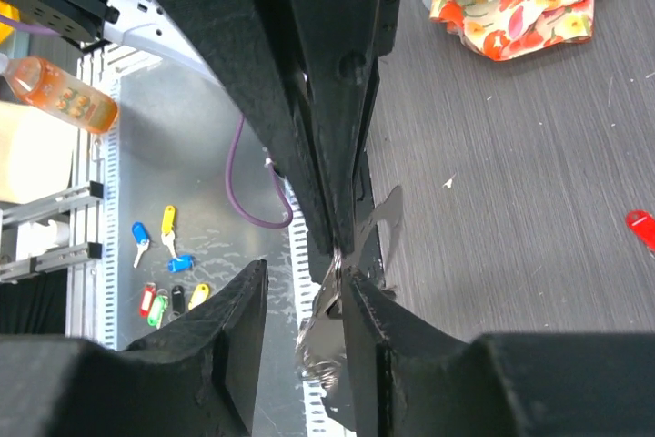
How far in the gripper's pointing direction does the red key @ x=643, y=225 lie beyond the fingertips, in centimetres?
Along the gripper's pointing direction, the red key @ x=643, y=225 lies ahead of the fingertips by 18 cm.
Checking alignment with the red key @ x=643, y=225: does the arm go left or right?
For alignment with the red key @ x=643, y=225, the direction of travel is right.
